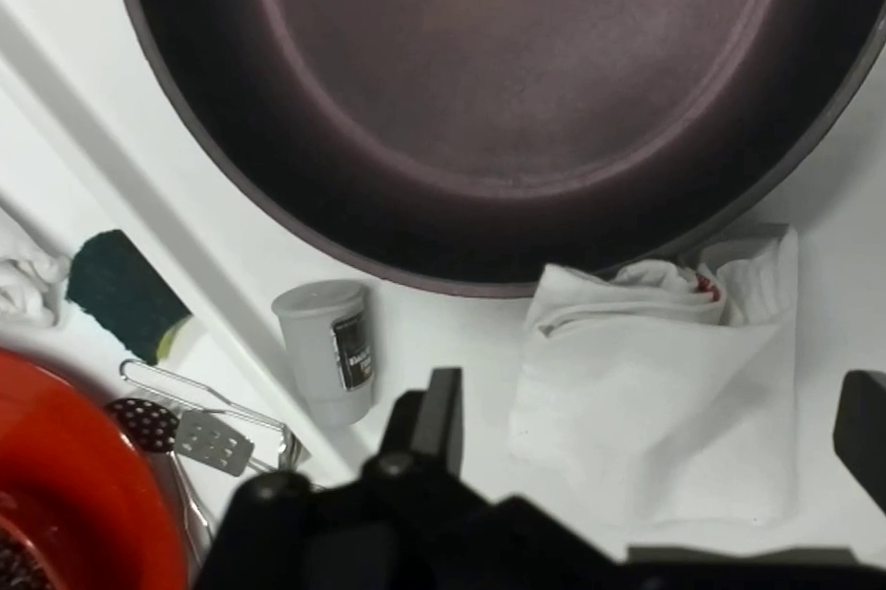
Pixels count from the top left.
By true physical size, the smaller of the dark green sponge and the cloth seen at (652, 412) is the dark green sponge.
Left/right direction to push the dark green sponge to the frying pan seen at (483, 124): right.
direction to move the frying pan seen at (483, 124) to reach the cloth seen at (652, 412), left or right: right
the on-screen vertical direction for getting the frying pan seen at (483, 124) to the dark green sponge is down
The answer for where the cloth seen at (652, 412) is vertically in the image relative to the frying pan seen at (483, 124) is down.
